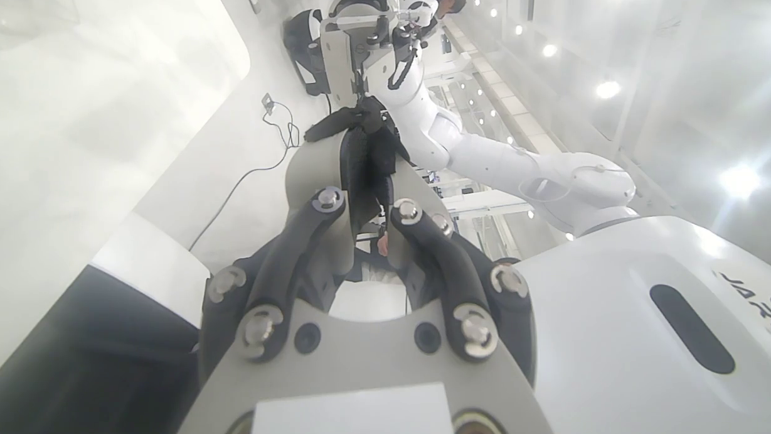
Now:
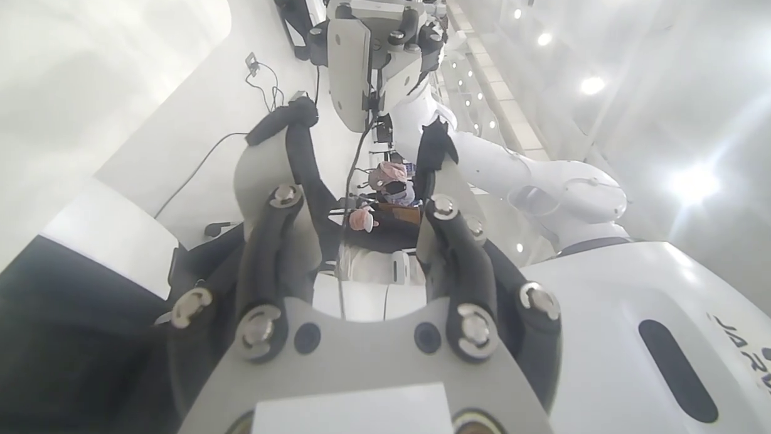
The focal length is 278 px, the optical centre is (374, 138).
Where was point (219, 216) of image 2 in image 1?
[245, 250]
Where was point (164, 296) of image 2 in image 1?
[199, 325]
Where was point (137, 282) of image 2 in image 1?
[175, 312]
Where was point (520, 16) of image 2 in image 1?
[521, 32]
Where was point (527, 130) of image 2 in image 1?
[547, 142]
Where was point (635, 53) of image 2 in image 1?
[646, 52]
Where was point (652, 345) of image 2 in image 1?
[664, 307]
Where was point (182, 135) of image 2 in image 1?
[209, 174]
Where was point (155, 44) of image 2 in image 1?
[189, 83]
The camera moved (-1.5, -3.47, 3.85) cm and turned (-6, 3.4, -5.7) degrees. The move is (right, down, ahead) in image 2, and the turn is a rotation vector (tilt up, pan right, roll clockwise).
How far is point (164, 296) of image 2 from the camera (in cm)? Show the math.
Same point in image 1: (199, 325)
Lens distortion: small
With the camera's turn undone = (199, 325) rotated by (6, -3.4, 5.7) degrees = (170, 274)
Disparity in y = 274 − 296 = -22 px
Pixels from centre = 274 − 138 = 136 px
Depth = (focal length × move down − pixels from centre × move ahead) / disparity = (278 × (-3.47) − 136 × 3.85) / (-22) = (-964.66 − 523.6) / (-22) = -1488.26 / (-22) = 67.6 cm
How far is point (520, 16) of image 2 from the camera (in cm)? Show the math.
Same point in image 1: (521, 32)
Lens distortion: small
With the camera's turn undone = (521, 32) rotated by (6, -3.4, 5.7) degrees = (518, 16)
Disparity in x = 518 − 520 = -2 px, too small to triangulate
Estimated depth ≈ 564.2 cm
